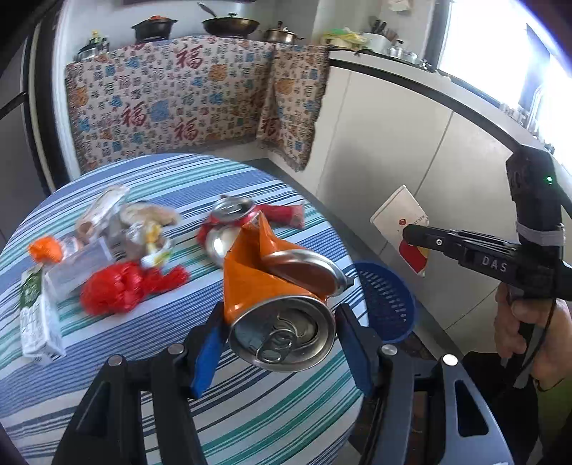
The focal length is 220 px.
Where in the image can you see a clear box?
[79, 264]

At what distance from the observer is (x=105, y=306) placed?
0.516 ft

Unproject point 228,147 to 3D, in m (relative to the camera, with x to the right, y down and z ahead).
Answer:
(-0.278, -0.520, 1.032)

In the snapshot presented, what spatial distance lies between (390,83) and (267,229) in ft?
2.417

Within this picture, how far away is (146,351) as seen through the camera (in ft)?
0.523

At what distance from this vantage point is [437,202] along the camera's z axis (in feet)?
1.775

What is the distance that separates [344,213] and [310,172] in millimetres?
259

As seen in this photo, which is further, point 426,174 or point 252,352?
point 426,174

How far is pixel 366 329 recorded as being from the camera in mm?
88

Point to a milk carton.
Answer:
(36, 319)

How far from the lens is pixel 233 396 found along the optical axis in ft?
0.504

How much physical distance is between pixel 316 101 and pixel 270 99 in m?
0.252

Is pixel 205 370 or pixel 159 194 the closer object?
pixel 205 370

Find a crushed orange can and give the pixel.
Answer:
[275,289]

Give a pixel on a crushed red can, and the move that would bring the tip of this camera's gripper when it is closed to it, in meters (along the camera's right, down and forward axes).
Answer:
(228, 228), offset (-0.062, -0.057, 0.116)

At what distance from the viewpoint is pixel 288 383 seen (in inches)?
6.71

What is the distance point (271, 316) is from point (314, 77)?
0.953 meters

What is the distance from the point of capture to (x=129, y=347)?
0.156m

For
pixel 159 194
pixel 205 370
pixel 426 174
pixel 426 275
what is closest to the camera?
pixel 205 370

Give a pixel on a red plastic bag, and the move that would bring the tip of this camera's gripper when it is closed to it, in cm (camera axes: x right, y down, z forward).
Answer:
[126, 287], offset (-15.1, 0.3, 4.1)

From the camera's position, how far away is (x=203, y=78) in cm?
68.8

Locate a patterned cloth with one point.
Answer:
[171,103]

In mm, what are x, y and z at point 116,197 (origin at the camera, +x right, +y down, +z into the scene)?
(-218, -66, 224)
